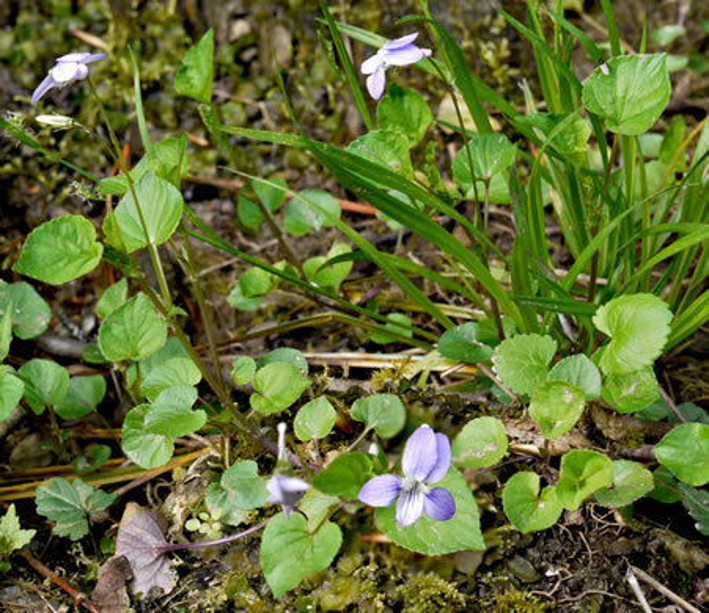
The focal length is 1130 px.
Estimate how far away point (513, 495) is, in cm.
25.3
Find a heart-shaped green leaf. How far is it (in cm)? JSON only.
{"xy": [296, 550], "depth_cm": 24.8}
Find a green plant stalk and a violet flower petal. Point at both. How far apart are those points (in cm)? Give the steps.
Green plant stalk: at (137, 205), depth ≈ 24.4 cm
Violet flower petal: at (420, 453), depth ≈ 23.9 cm
Gap in the image plane ≈ 8.1 cm
Depth gap = 24.4 − 23.9 = 0.5 cm
Total distance = √(gap in the image plane² + depth gap²) = √(8.1² + 0.5²) = 8.1 cm
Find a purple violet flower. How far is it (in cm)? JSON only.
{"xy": [415, 480], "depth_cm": 24.0}
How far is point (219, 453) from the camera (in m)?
0.294
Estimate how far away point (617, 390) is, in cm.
26.4
